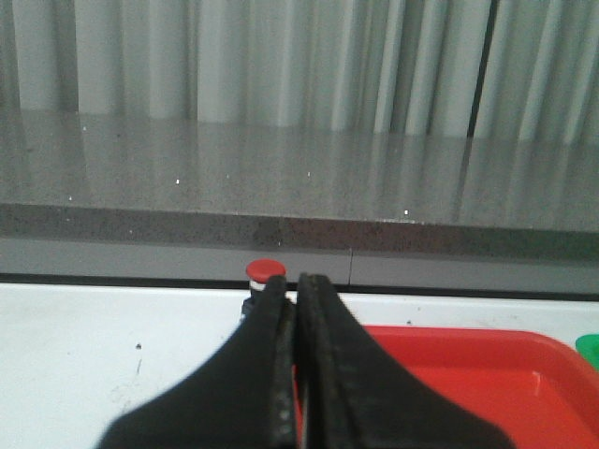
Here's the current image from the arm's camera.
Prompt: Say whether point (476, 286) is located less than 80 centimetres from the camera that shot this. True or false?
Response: True

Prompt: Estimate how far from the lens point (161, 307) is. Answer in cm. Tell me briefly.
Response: From the viewpoint of this photo, point (161, 307) is 50.5 centimetres away.

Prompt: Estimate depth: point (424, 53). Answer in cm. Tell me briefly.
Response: Relative to the camera, point (424, 53) sits at a depth of 101.4 centimetres.

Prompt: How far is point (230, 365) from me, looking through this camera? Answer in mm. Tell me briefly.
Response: Relative to the camera, point (230, 365) sits at a depth of 76 millimetres.

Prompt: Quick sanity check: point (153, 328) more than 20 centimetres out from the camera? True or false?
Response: True

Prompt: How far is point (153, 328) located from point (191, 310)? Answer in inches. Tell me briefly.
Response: In the real scene, point (153, 328) and point (191, 310) are separated by 2.0 inches, point to point.

